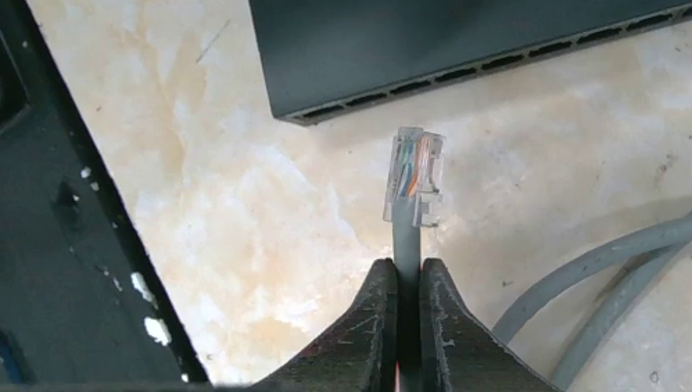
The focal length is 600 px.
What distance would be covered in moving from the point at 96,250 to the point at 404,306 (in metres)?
0.16

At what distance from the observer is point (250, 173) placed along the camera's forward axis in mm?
216

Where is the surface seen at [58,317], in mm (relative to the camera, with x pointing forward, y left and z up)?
(236, 104, -45)

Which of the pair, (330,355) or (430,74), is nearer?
(330,355)

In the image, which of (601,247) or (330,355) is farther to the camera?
(601,247)

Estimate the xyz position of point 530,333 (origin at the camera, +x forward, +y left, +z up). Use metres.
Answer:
(0.183, -0.058, -0.043)

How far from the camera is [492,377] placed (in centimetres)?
7.6

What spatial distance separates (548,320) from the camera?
0.18 meters

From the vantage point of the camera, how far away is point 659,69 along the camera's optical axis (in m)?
0.17

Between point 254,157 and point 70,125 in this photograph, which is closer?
point 254,157

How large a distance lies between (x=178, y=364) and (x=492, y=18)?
15.9 centimetres

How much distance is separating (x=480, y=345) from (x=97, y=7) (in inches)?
8.15

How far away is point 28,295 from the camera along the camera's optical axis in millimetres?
240

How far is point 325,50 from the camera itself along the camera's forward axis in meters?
0.18

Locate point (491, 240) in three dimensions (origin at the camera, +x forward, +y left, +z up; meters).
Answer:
(0.188, -0.047, -0.014)

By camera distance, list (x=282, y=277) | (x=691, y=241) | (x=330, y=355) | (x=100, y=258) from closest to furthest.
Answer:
1. (x=330, y=355)
2. (x=691, y=241)
3. (x=282, y=277)
4. (x=100, y=258)

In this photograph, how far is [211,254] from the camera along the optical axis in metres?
0.22

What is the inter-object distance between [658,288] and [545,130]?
0.06 m

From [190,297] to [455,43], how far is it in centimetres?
12.8

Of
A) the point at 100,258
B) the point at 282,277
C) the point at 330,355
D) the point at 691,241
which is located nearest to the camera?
the point at 330,355

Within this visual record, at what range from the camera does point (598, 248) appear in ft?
0.56

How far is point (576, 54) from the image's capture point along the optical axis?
180 mm

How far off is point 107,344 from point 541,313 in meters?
0.15
